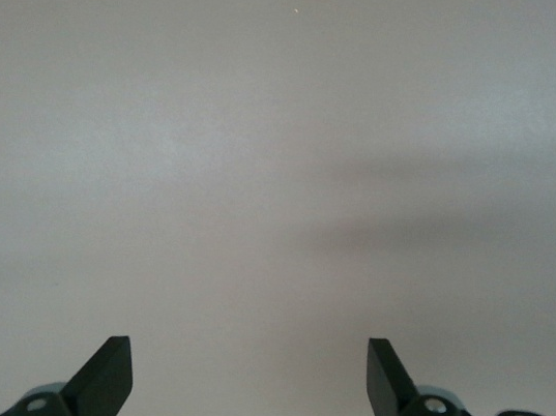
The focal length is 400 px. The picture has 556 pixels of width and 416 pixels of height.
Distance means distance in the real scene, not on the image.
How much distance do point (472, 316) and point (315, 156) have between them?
316 mm

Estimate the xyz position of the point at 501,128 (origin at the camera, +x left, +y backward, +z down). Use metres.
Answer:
(-0.295, -0.532, -0.105)

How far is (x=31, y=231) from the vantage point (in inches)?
22.58

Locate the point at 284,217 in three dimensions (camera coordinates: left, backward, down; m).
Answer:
(-0.008, -0.559, 0.014)

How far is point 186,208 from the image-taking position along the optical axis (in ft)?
1.845

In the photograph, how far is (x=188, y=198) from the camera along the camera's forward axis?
561 millimetres

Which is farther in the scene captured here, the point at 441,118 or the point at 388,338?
the point at 388,338

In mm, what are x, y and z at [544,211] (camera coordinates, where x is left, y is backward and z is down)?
(-360, -544, 5)

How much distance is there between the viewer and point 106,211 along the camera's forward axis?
0.567m

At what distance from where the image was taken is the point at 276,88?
1.770 ft

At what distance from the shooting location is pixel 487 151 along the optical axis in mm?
535

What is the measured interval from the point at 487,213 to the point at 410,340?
208 mm

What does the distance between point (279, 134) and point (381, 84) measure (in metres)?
0.151

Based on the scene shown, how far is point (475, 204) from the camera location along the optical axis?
0.545 metres

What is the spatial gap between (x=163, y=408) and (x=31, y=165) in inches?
15.93

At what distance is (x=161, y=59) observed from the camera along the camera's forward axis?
541 millimetres

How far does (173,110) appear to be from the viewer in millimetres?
548

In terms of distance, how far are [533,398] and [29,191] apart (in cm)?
79.2

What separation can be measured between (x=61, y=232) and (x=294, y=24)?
1.430 ft

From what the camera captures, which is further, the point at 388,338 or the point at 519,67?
the point at 388,338
